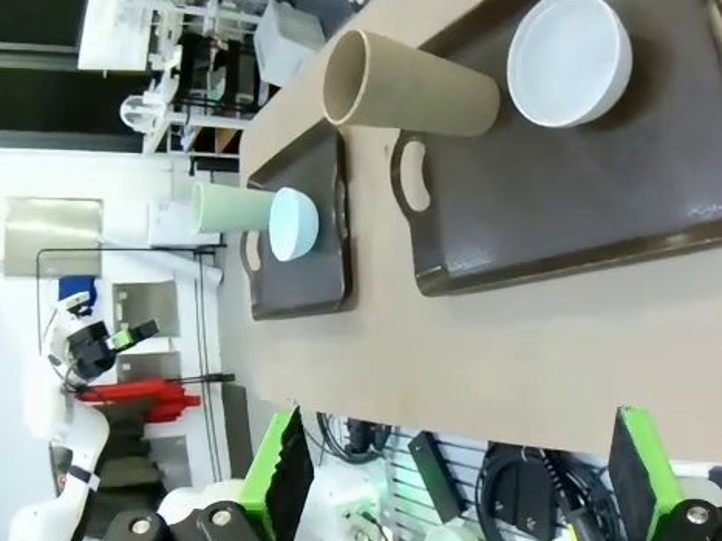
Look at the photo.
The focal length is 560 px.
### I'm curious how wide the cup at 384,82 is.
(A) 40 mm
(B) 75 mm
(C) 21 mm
B

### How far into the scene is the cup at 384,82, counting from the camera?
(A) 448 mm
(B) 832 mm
A

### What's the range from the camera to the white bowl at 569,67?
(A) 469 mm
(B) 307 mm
A

